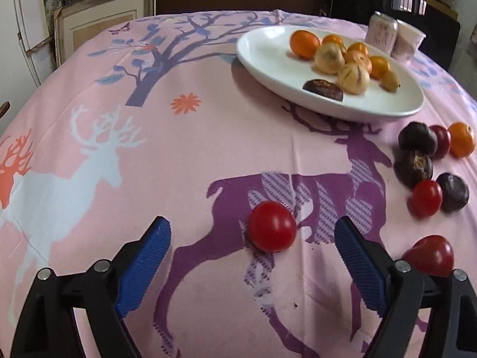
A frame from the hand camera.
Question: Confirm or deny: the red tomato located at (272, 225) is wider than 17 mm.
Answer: Yep.

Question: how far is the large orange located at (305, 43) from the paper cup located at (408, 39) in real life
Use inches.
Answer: 11.0

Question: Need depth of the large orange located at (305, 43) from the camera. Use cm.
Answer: 27.7

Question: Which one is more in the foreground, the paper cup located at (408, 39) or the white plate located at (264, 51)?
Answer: white plate

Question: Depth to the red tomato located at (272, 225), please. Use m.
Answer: 0.124

